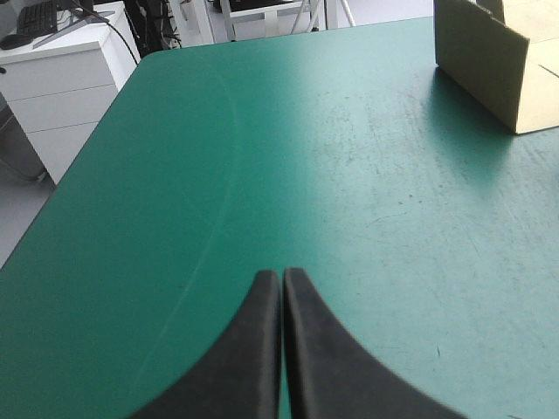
To center on the box at pixel 489,62, the arm must translate right.
The range from the camera to the box at pixel 489,62 is 45 cm.
